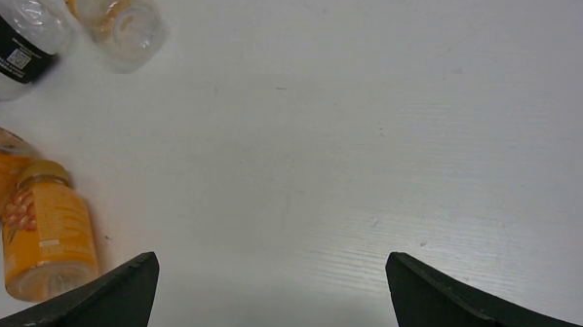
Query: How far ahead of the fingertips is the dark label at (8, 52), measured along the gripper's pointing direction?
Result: 26.5 cm
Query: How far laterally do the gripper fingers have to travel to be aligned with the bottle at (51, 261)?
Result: 15.7 cm left
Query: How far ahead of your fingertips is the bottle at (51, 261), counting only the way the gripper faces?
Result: 6.8 cm
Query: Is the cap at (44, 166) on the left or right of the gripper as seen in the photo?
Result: Left
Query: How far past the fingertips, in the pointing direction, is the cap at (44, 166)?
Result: 16.4 cm
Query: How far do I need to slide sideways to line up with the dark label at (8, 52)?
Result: 24.9 cm left
